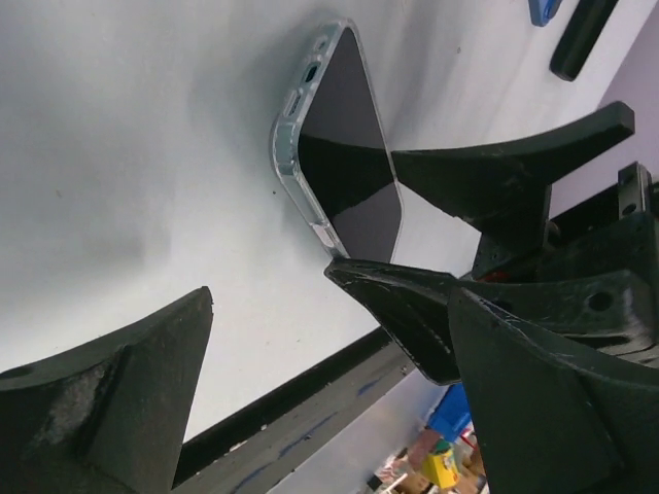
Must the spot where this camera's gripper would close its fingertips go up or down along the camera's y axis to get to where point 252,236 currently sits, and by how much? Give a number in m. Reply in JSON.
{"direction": "up", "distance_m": 0.024}

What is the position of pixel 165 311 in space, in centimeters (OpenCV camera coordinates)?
(-4.9, 1.8, 11.8)

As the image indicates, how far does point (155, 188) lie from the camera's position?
140 mm

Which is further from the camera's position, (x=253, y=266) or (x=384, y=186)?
(x=384, y=186)

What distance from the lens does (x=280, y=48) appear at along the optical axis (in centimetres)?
14.8

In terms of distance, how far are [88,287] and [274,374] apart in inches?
6.62

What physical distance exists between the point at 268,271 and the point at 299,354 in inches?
4.11

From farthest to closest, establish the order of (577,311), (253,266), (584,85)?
(584,85) → (253,266) → (577,311)

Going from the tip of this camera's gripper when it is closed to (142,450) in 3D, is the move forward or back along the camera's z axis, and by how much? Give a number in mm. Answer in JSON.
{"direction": "back", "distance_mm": 53}

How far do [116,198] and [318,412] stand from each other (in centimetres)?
30.8

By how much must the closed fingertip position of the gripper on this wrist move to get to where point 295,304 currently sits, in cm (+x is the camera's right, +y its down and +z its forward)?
(-2.2, 1.6, 10.5)

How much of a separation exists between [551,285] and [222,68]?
142 mm

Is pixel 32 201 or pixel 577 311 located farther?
pixel 577 311

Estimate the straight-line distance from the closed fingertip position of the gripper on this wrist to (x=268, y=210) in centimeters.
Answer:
6.2

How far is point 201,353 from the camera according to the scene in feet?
0.452

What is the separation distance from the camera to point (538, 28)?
1.026 ft

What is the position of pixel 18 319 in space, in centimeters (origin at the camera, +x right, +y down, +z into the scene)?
(-10.0, 2.2, 12.7)

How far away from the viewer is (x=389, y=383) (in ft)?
1.717

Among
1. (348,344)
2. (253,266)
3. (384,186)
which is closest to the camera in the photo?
(253,266)

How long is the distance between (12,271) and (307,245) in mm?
139

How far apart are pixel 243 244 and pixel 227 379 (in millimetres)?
97

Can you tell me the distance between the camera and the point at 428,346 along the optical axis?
19.8 cm

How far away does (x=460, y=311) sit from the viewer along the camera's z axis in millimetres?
134

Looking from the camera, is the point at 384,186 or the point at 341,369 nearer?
the point at 384,186

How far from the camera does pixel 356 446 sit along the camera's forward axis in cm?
58.6

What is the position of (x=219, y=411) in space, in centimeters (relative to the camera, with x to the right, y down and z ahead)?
(-7.2, 10.2, 25.4)

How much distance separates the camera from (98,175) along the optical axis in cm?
12.3
